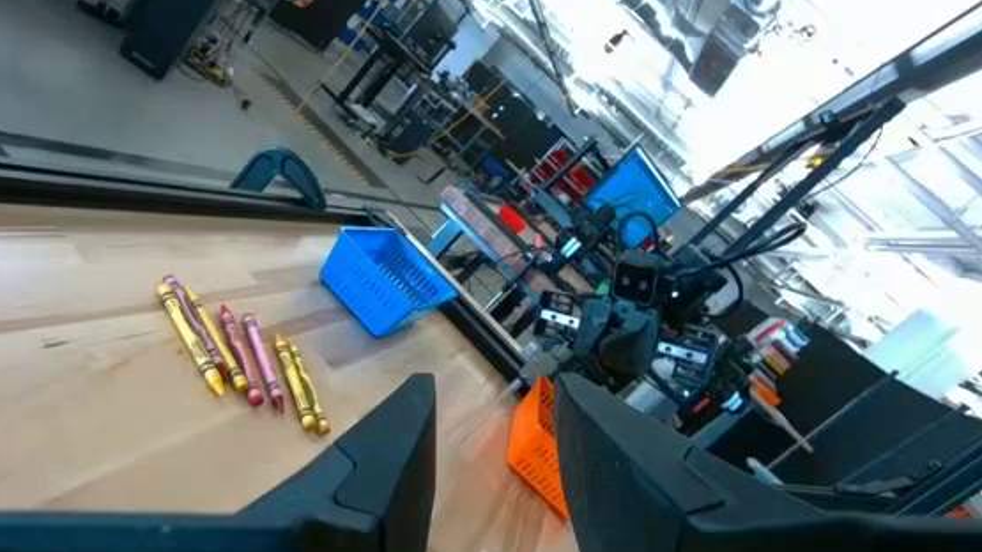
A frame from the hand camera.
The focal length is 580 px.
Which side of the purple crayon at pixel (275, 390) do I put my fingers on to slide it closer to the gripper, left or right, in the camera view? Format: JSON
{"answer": "left"}
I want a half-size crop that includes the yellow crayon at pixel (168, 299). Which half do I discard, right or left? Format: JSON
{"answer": "right"}
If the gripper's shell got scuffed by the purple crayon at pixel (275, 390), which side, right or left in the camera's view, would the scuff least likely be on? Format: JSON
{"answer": "right"}
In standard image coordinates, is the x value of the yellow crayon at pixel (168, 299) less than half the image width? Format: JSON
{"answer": "yes"}
